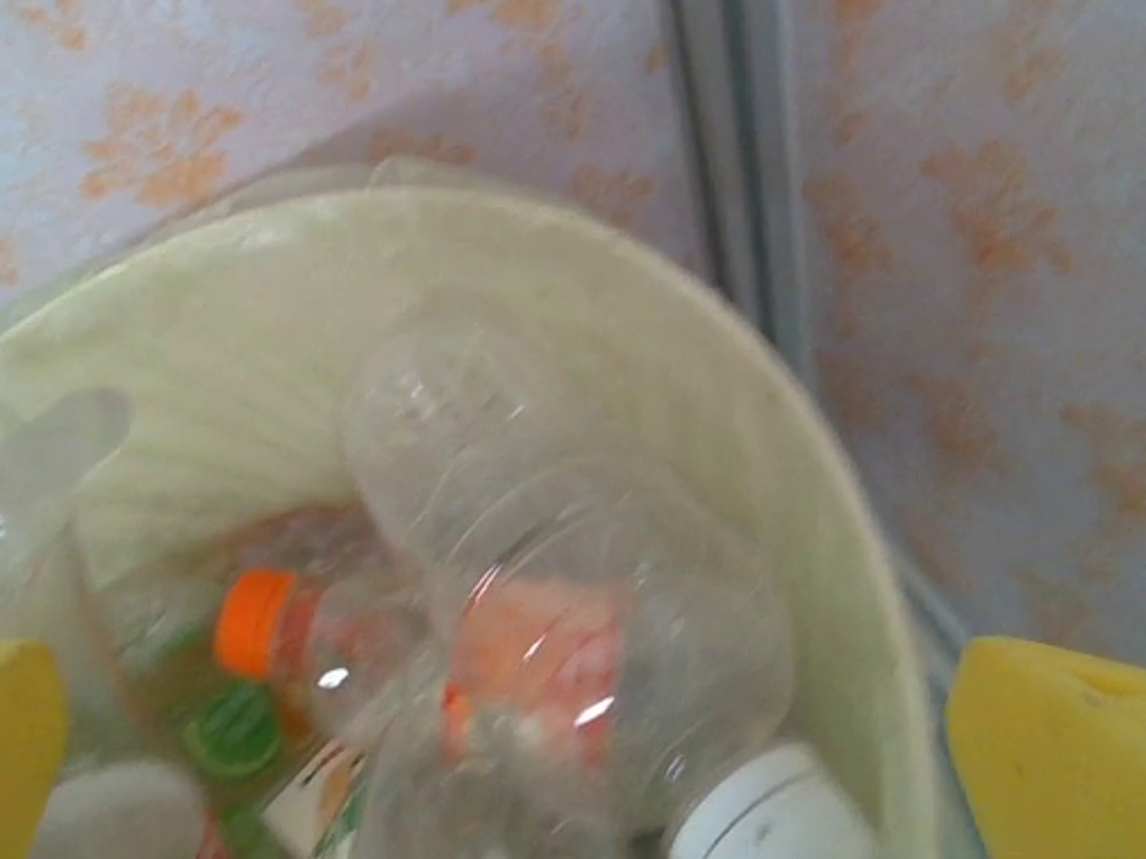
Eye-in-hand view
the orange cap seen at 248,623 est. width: 1.7 cm
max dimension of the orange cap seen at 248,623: 3.0 cm
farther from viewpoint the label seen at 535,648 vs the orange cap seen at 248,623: the orange cap
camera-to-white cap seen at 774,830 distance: 14.2 cm
